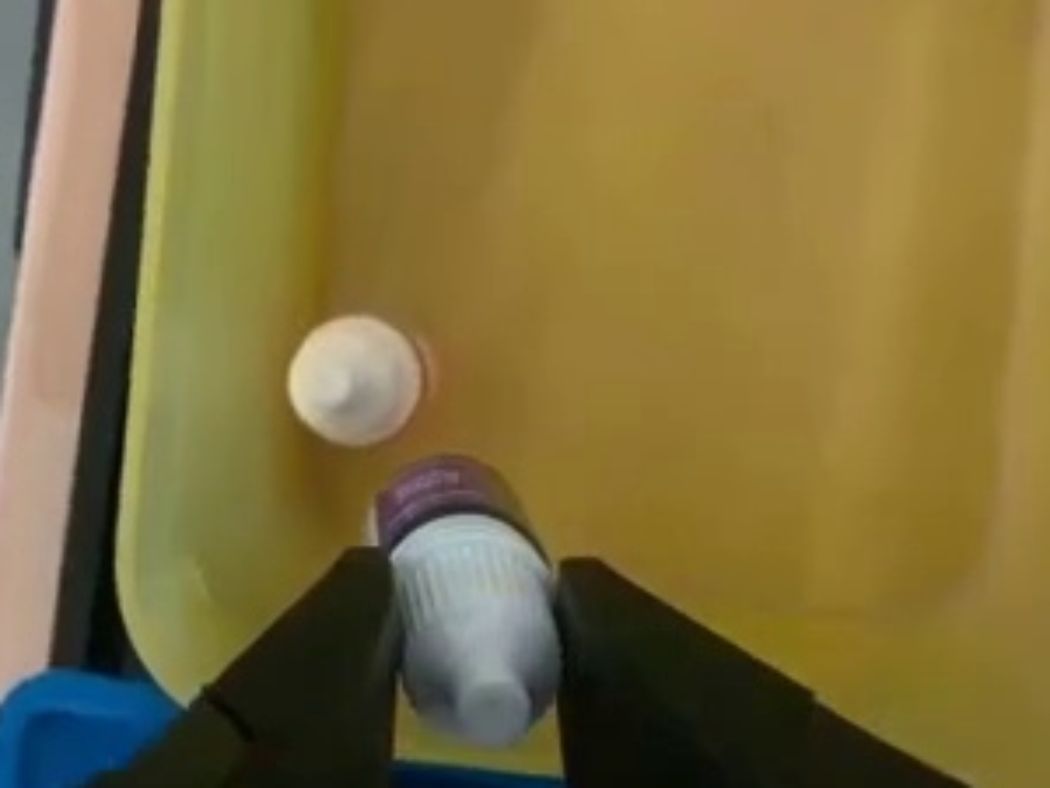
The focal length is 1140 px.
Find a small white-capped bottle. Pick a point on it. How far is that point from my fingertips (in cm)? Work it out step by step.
Where the fingertips would meet: at (475, 604), depth: about 11.0 cm
Small white-capped bottle: at (355, 369), depth: about 14.9 cm
Ahead = object depth - fingertip depth = 14.9 - 11.0 = 3.9 cm
Right of the fingertips: about -1.2 cm
Down from the fingertips: about -2.4 cm
Total distance = sqrt(ahead^2 + right^2 + down^2) = sqrt(3.9^2 + (-1.2)^2 + (-2.4)^2) = 4.7 cm
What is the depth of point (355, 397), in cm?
14.9
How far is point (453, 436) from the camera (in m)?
0.189
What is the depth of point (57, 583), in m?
0.192
